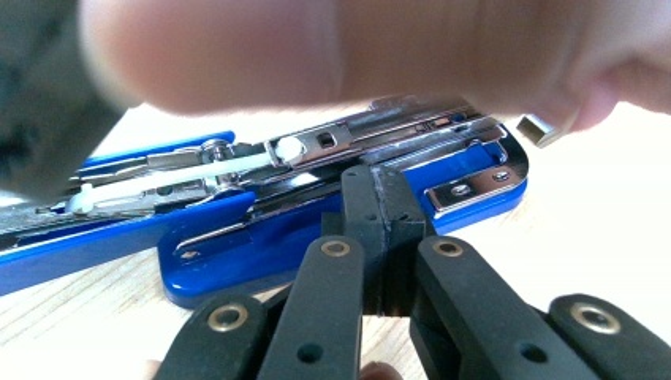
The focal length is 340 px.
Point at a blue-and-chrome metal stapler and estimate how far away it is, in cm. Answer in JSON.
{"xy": [220, 201], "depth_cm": 8.8}
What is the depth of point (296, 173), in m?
0.098
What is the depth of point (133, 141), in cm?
13.7
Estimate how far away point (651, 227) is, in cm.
13.3
